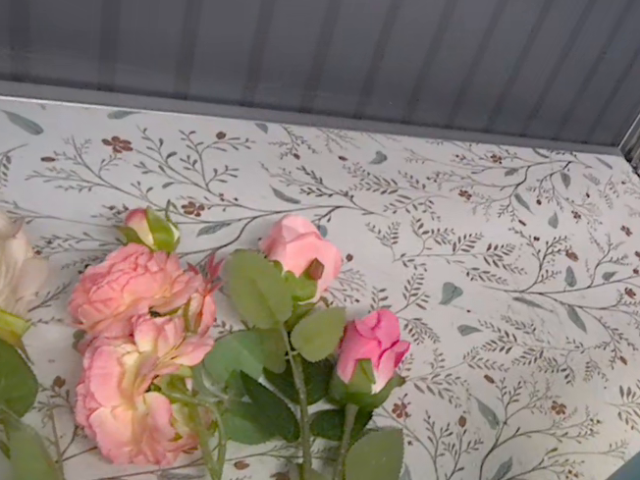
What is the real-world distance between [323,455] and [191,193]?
0.231 meters

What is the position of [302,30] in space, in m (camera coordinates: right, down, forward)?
(-0.006, -0.178, 0.673)

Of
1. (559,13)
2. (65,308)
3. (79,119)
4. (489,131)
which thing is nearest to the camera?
(65,308)

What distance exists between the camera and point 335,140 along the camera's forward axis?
26.90 inches

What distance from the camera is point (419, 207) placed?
0.648m

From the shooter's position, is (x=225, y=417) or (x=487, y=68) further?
(x=487, y=68)

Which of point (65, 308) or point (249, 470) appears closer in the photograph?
point (249, 470)

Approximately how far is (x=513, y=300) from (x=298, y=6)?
0.313 metres

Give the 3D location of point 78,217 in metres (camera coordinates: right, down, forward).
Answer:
(-0.150, -0.011, 0.538)

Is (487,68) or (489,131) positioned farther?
(489,131)

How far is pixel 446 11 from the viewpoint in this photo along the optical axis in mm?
688

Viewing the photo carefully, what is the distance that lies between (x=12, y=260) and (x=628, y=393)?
1.479 ft

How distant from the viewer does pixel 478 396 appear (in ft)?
1.651

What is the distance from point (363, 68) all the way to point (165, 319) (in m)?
0.382

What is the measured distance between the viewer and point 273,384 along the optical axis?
471 millimetres

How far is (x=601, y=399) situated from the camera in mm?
527

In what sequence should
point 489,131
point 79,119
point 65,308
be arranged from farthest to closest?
1. point 489,131
2. point 79,119
3. point 65,308

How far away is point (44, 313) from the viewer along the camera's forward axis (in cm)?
47.9

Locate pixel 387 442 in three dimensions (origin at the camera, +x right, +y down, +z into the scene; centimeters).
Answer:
(4.5, 12.6, 44.5)

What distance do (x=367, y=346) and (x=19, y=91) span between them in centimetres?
32.9

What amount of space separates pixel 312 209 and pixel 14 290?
234 mm

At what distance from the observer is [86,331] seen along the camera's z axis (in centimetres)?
45.0

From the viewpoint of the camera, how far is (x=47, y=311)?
48.1 cm
